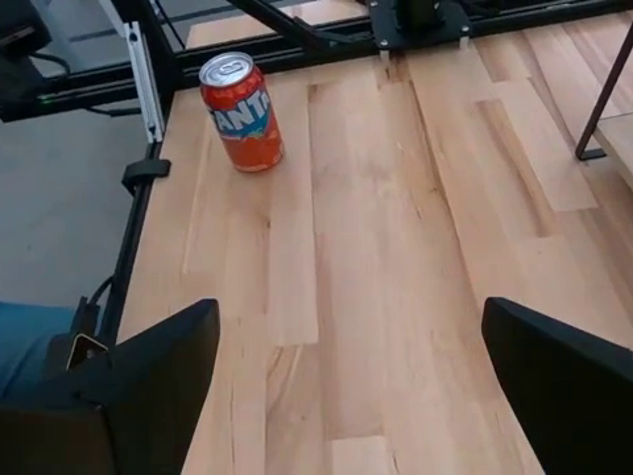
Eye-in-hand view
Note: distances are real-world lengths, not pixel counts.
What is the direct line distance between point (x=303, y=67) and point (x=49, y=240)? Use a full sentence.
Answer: The estimated distance from point (x=49, y=240) to point (x=303, y=67) is 60 in.
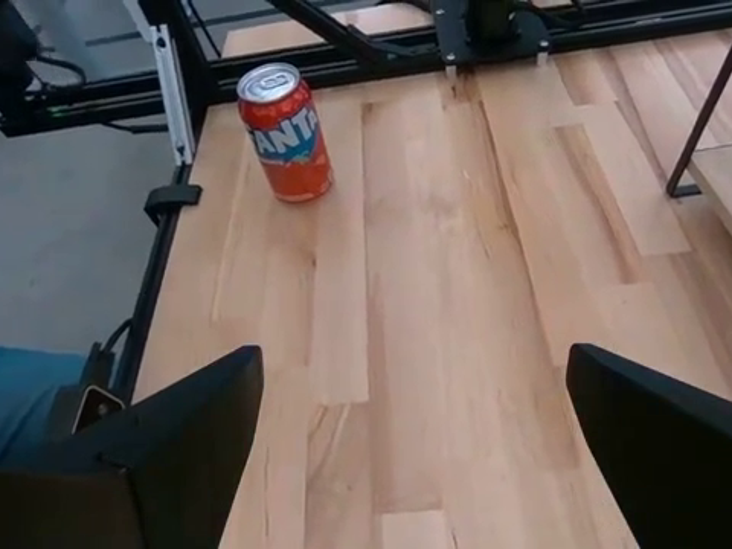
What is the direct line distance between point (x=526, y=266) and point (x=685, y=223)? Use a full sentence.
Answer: The estimated distance from point (x=685, y=223) to point (x=526, y=266) is 6 in.
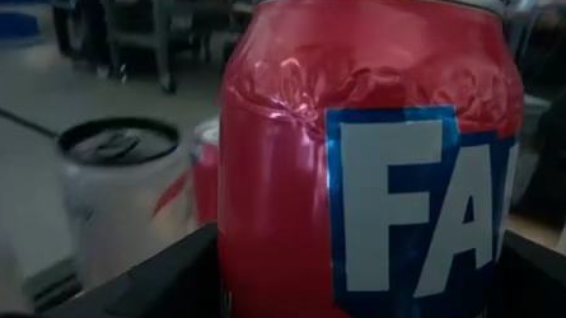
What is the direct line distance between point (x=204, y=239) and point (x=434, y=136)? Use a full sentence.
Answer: The estimated distance from point (x=434, y=136) to point (x=204, y=239) is 2 in.
